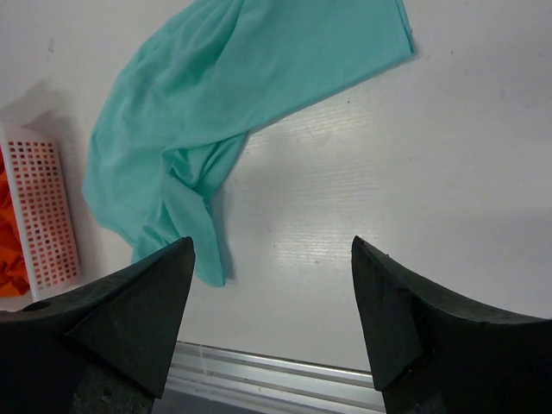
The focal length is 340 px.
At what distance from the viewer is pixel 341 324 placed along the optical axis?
41.6 centimetres

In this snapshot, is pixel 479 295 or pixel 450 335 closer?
pixel 450 335

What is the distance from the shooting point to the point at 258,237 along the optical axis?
0.449 metres

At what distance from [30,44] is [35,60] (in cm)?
3.0

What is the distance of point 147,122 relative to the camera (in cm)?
49.8

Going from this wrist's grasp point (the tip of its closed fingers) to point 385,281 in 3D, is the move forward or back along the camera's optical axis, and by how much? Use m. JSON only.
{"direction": "back", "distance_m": 0.051}

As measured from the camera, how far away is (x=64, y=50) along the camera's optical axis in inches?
22.27

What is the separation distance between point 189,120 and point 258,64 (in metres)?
0.125

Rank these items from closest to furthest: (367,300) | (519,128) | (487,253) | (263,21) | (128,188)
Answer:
(367,300) < (519,128) < (487,253) < (263,21) < (128,188)

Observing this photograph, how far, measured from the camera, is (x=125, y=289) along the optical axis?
8.9 cm

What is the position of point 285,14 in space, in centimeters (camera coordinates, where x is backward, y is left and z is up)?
(-37.9, -0.2, 21.5)

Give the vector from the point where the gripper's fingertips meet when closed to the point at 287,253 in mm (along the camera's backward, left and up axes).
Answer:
(-284, -11, -42)

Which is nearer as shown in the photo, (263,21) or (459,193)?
(459,193)

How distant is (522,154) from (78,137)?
64.4cm

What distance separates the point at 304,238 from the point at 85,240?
0.444 meters

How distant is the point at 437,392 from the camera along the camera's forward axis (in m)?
0.069

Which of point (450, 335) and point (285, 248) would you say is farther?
point (285, 248)

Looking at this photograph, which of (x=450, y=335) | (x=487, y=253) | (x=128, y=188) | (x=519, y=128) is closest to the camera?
(x=450, y=335)

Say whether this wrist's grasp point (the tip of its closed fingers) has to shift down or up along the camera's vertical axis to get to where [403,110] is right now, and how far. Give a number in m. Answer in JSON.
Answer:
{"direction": "up", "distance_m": 0.114}

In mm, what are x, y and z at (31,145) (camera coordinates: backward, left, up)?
(-561, 421, 100)

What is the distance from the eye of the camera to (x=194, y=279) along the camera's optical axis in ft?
1.687

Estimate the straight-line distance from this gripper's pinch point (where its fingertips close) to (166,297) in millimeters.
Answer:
50

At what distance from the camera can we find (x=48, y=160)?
59.2 cm

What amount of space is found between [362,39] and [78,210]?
0.565 metres

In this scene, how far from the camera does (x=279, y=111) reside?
1.311 ft

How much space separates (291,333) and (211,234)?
17.1 centimetres

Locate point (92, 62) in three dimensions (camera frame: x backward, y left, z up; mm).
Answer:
(-539, 306, 229)
